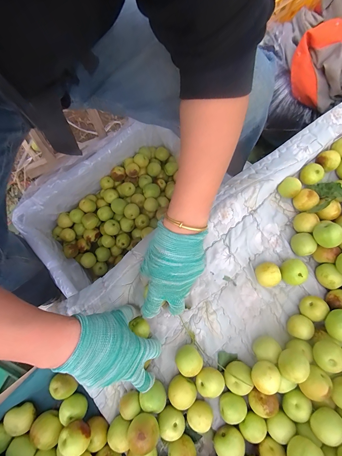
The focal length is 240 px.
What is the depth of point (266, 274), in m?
0.344
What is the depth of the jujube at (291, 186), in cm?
39.0
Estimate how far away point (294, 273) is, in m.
0.343
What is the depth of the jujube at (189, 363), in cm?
33.6
